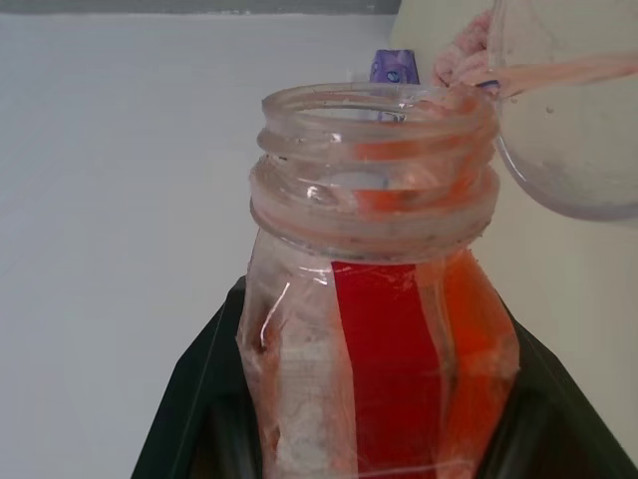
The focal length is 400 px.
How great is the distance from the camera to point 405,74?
0.567 meters

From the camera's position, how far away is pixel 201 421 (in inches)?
2.27

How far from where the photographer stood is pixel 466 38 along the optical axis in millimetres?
379

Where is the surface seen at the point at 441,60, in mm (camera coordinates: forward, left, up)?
(410, -129, 189)

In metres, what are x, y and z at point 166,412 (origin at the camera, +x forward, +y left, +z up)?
(0.060, 0.023, -0.026)

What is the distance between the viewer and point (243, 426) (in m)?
0.062

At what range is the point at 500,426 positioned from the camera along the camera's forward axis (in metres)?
0.065

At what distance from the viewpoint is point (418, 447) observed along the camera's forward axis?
0.206 ft

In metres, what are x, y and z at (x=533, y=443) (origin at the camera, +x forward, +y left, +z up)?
(0.064, -0.036, -0.033)

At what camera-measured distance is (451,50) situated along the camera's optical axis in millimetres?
394

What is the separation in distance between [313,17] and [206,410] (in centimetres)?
86.7

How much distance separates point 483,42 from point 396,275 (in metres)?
0.371

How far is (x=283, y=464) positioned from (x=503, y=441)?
0.037 m

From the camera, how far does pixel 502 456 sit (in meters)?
0.065

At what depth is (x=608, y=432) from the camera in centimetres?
6.1
